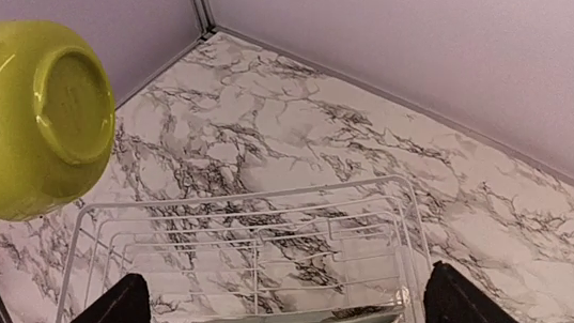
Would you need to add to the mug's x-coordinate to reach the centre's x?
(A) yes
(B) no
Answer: (A) yes
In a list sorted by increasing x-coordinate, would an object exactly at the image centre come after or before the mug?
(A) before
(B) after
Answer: (B) after
